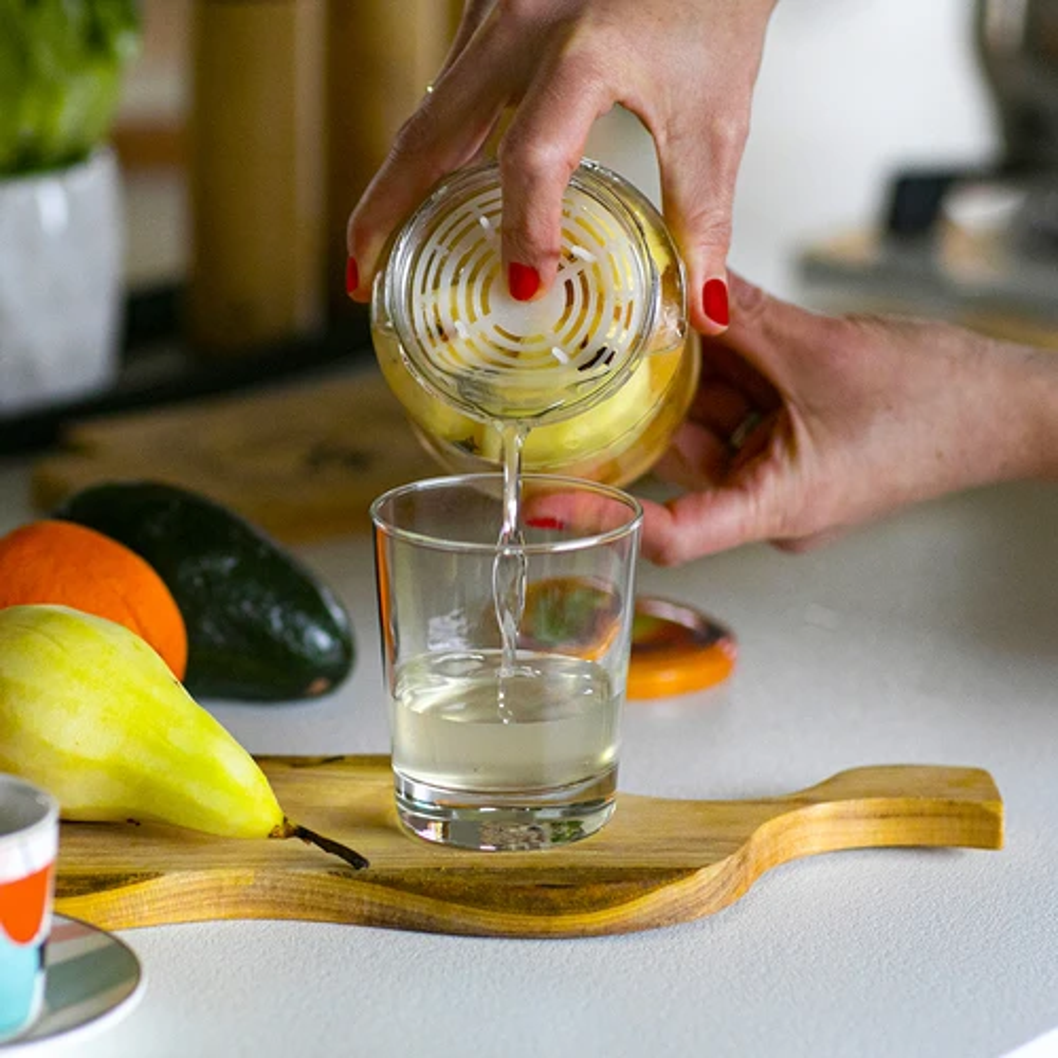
**Question:** Does the white strainer insert stretch wider than 50 millimeters?
**Answer:** Yep.

**Question:** Does the drinking glass stretch wider than 100 millimeters?
**Answer:** Nope.

**Question:** Does the glass jar stretch wider than 70 millimeters?
**Answer:** Yep.

**Question:** Of the white strainer insert and the orange lid at (x=678, y=650), which sits deeper in the scene?
**Answer:** orange lid

